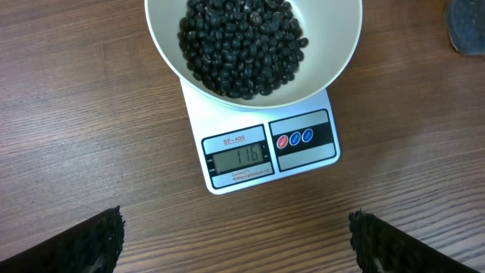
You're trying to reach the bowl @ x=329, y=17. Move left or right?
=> Compared with the jaws, the bowl @ x=329, y=17 is off to the right.
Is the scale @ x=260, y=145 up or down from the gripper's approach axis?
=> In the gripper's frame, the vertical direction toward the scale @ x=260, y=145 is down.
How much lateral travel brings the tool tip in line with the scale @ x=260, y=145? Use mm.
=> Laterally, the scale @ x=260, y=145 lies away from the gripper tips by 18mm to the right.
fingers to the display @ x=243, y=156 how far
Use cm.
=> The display @ x=243, y=156 sits 16.6cm from the gripper's fingertips.
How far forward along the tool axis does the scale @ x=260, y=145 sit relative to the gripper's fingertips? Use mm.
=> Moving straight along its axis, the tool tip reaches the level of the scale @ x=260, y=145 after 161mm.
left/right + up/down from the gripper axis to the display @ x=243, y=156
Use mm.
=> The alignment correction needed for the display @ x=243, y=156 in the end effector's frame is 1mm to the right and 61mm down.
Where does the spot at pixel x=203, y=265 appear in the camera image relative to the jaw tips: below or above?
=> In the camera image, the spot at pixel x=203, y=265 is below the jaw tips.
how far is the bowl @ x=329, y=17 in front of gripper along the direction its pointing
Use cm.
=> The axial distance from the jaws to the bowl @ x=329, y=17 is 18.3cm.
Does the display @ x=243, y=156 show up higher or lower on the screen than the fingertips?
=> The display @ x=243, y=156 is higher in the image.
